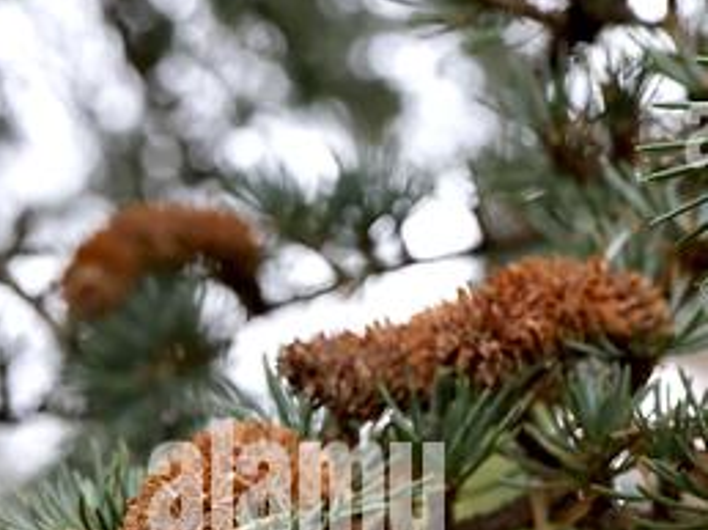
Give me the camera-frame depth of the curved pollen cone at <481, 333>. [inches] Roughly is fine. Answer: 13
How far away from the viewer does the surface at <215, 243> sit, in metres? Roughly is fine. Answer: 0.45
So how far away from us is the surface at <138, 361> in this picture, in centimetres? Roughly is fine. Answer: 45
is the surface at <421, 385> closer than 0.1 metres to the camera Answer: No.
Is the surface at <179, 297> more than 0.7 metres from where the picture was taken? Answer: No.
